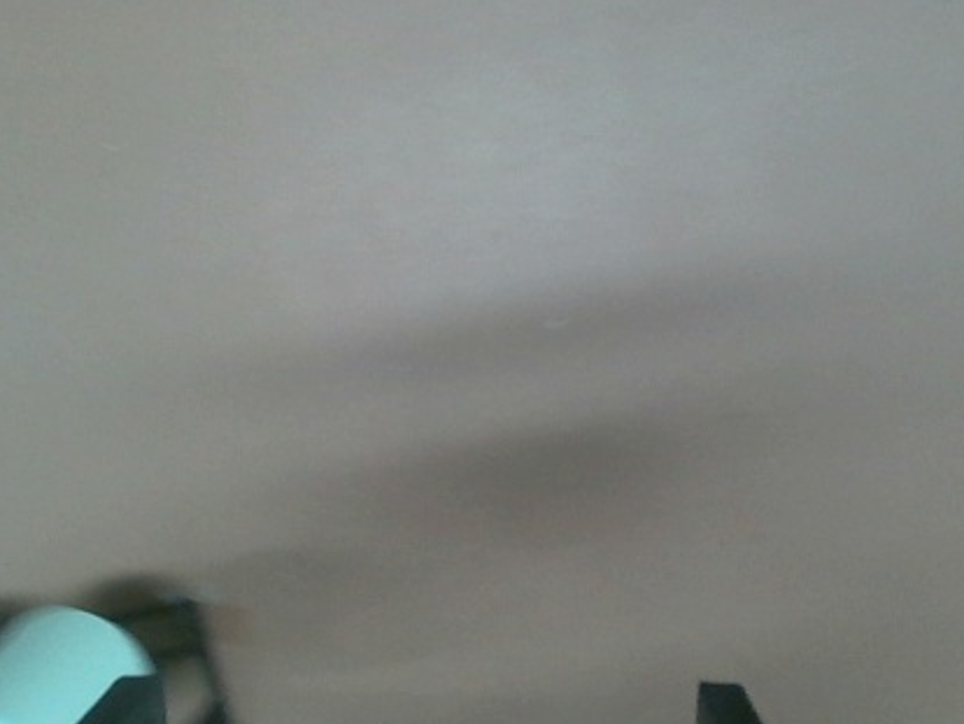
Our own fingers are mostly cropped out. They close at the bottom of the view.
* **the light blue cup at [57, 659] lateral position vs fingertips (cm; count left as positive):** 19.4
* **the light blue cup at [57, 659] depth along approach from the jaw tips (cm):** 24.6
